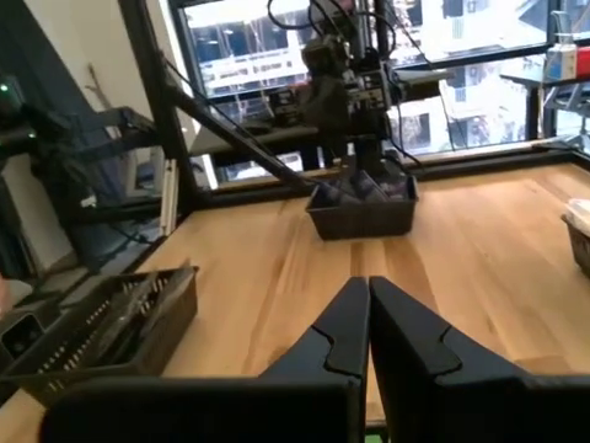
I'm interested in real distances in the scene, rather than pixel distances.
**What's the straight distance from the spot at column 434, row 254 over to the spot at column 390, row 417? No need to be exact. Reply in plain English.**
Roughly 424mm in a straight line.

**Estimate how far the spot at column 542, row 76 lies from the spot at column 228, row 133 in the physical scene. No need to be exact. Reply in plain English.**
Around 2042mm, point to point.

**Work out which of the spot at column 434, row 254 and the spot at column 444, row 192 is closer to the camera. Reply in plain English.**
the spot at column 434, row 254

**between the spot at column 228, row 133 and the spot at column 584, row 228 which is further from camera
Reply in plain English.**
The spot at column 228, row 133 is further.

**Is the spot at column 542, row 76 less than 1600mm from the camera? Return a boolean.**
False

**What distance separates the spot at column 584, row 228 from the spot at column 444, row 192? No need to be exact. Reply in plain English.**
It comes to 321mm.

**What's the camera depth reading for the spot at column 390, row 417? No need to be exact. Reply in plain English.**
It's roughly 79mm from the lens.

